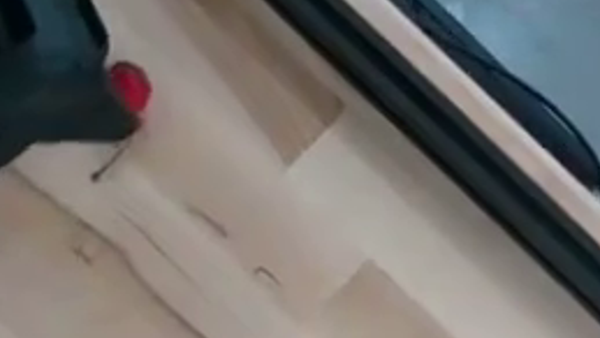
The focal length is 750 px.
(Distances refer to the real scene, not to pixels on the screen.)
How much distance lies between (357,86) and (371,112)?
0.044 feet

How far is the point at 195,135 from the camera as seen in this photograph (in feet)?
1.13

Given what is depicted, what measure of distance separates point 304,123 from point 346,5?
55 millimetres

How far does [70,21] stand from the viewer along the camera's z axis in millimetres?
190

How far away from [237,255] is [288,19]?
0.363ft

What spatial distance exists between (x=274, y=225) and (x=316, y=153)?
38 millimetres

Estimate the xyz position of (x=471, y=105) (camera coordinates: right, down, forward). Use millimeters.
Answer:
(77, -28, 348)

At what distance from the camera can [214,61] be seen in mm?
353

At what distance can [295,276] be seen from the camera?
33.5cm

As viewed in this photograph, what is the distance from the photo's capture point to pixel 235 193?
13.40 inches

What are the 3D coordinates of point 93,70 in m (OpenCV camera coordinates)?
(-0.051, -0.024, 0.192)

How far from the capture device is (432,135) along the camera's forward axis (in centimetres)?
34.3

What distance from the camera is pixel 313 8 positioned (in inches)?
13.75

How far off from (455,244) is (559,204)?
0.05 metres

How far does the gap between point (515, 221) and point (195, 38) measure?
16.7cm

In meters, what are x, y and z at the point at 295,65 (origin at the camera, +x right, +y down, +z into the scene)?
(-0.002, -0.046, 0.356)

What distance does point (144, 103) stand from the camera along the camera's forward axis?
0.34 m

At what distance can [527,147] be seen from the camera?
0.35 metres
